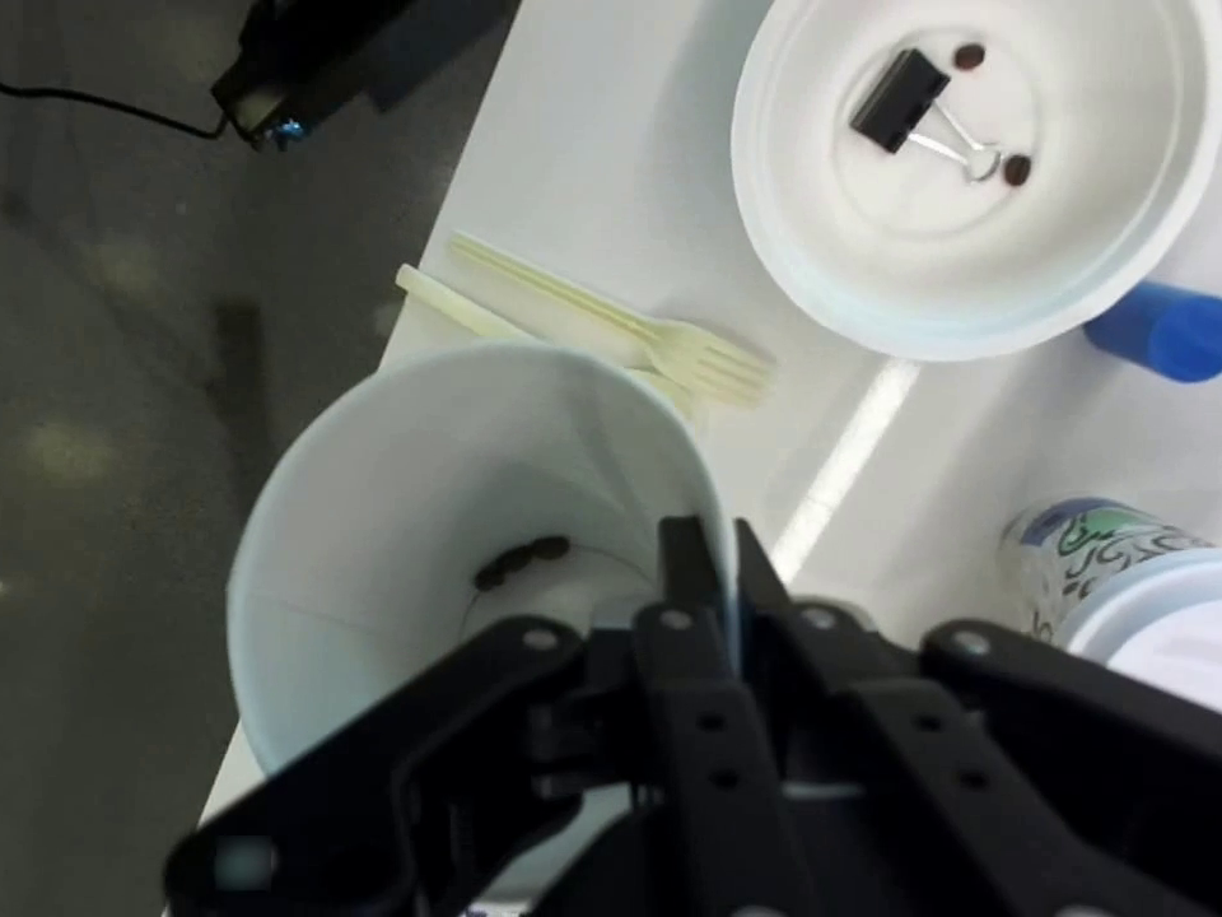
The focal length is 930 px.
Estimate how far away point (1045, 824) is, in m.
0.081
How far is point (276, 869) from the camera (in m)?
0.085
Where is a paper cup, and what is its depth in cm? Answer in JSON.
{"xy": [427, 485], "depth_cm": 20.8}
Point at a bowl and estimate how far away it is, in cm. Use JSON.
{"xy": [947, 265], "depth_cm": 36.3}
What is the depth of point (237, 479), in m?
1.400
